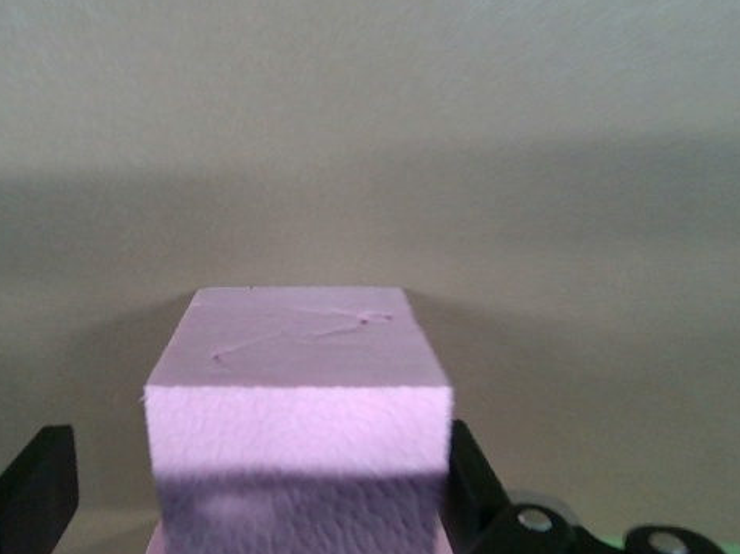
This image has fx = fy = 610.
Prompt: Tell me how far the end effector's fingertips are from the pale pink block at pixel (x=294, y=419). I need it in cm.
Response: 4.6 centimeters

